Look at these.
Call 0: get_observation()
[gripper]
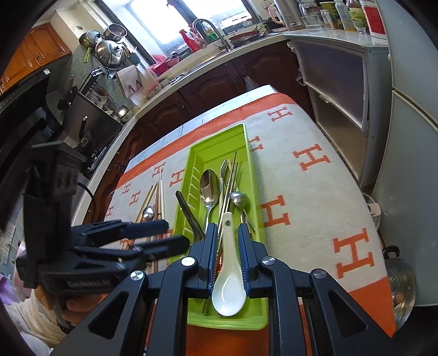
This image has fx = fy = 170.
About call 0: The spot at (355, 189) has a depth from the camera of 6.7 in.
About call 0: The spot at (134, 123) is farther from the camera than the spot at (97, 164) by 8.8 in.
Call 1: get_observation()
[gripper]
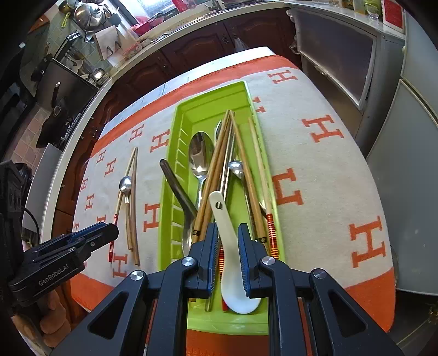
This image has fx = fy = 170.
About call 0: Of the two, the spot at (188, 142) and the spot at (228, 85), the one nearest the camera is the spot at (188, 142).
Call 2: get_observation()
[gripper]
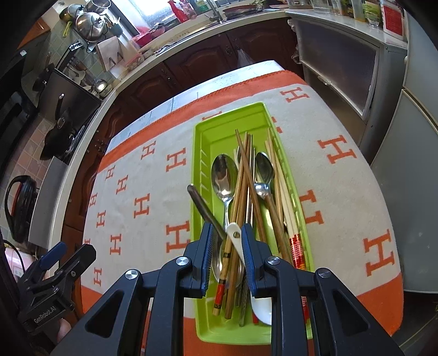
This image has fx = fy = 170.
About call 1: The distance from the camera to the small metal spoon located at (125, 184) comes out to 10.8 in.
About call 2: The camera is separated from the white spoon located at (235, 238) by 6.7 in.
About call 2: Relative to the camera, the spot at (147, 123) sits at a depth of 18.1 in.
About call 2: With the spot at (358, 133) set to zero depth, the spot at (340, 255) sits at -14.3 in.
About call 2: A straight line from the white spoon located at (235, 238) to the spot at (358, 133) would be 27.2 in long.
